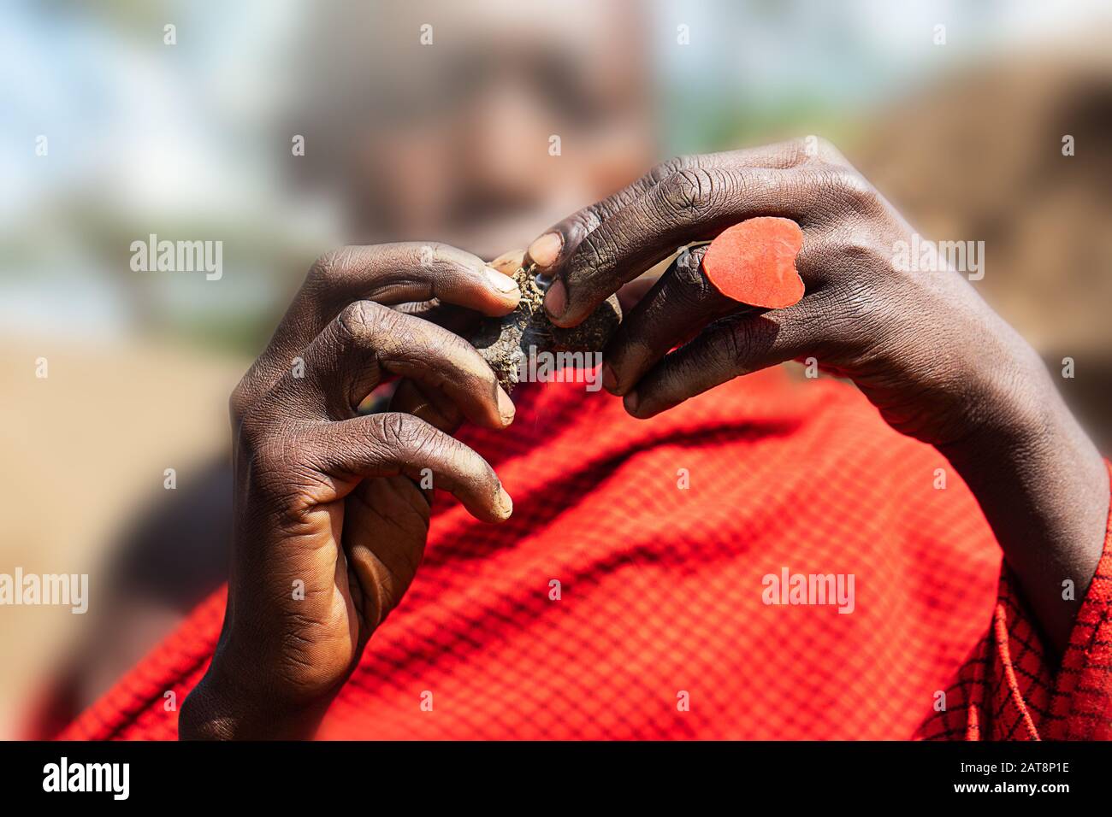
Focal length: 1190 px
Q1. is the brown lump held in fingers located at 537,327 thinner than 2 centimetres across
A1. No

